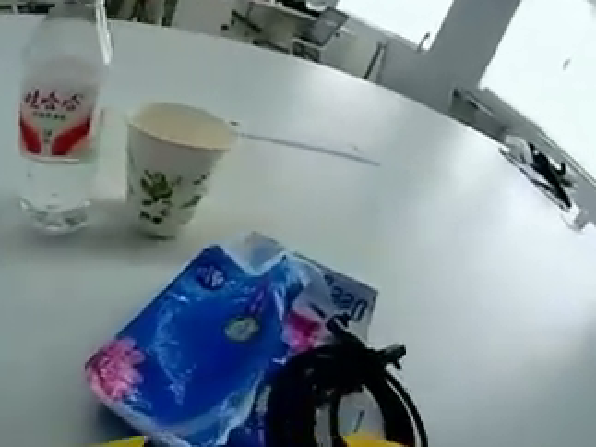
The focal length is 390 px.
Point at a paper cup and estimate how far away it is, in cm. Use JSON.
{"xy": [178, 161], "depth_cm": 22.7}
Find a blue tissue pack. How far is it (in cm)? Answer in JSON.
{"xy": [185, 370], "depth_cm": 18.0}
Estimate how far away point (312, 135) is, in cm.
52.0
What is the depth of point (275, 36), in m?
3.13
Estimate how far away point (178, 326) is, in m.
0.20
